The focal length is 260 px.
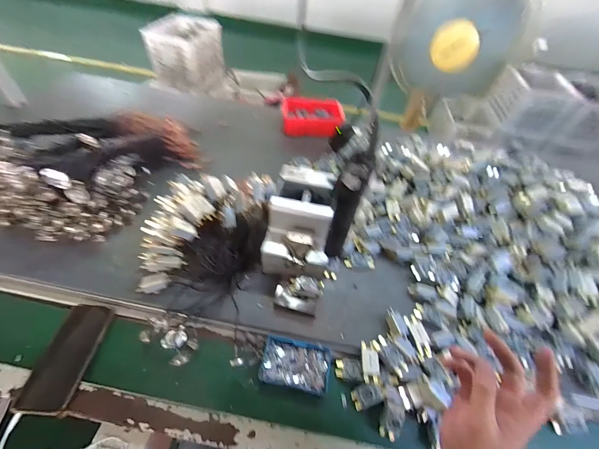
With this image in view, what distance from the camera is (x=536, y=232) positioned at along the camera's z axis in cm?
55.7

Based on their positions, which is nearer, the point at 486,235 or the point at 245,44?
the point at 486,235

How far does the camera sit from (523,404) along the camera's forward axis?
0.859 ft

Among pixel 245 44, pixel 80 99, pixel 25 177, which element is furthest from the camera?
pixel 245 44

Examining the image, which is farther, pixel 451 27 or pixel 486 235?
pixel 451 27

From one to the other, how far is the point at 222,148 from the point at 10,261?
1.739 feet

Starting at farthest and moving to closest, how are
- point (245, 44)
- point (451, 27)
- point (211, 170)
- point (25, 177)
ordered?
point (245, 44)
point (451, 27)
point (211, 170)
point (25, 177)

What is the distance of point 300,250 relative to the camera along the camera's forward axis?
48.3 centimetres

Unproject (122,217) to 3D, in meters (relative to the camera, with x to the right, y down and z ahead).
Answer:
(-0.376, -0.016, 0.561)

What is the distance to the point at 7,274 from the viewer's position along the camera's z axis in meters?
0.520

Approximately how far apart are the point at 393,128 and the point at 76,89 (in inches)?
51.52

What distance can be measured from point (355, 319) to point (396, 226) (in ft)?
0.767

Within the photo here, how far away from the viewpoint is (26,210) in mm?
470

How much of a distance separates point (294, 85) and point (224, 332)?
2.026m

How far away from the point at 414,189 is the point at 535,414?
1.498 ft

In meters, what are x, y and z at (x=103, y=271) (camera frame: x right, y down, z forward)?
(-0.384, 0.093, 0.518)

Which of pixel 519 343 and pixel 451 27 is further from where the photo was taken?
pixel 451 27

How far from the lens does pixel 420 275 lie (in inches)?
21.22

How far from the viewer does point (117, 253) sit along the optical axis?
536 millimetres

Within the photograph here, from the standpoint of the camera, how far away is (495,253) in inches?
21.71

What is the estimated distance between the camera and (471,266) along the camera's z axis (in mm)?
557

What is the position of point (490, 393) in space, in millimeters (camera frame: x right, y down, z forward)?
(191, 169, 265)

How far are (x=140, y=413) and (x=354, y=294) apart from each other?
403 mm
